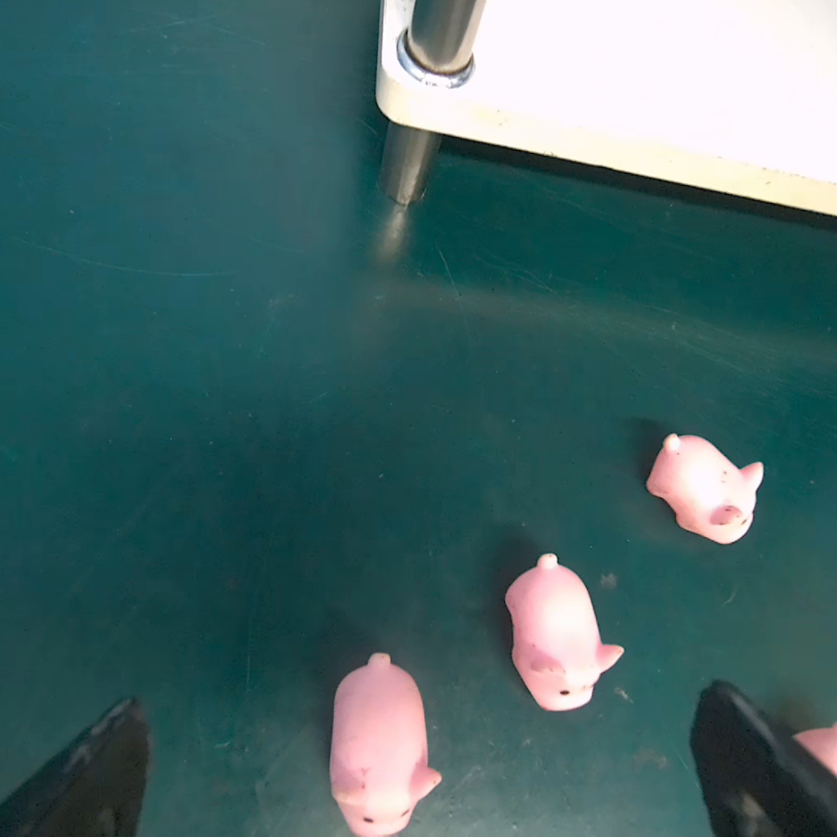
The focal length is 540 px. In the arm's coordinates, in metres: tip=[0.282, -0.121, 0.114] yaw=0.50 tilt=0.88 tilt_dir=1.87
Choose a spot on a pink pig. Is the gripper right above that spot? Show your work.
Pink pig: pixel (383, 778)
Where the gripper would land: (349, 681)
Gap right in the image ≈ 0.012 m
Gap up in the image ≈ -0.025 m
Image right, in the arm's axes = (cos(yaw), sin(yaw)) = (cos(0.50), sin(0.50)) = (0.878, 0.479)
Image up, in the arm's axes = (-sin(yaw), cos(yaw)) = (-0.479, 0.878)
Move = gap right × image right + gap up × image up = 0.012 × (0.878, 0.479) + (-0.025) × (-0.479, 0.878) = (0.023, -0.016) m
Target = tip + move = (0.282, -0.121) + (0.023, -0.016) = (0.305, -0.137) m
Length of the move = √(0.023² + (-0.016)²) = 0.028 m
Lined up (within 0.02 m)? 0.028 ≥ 0.02, so no
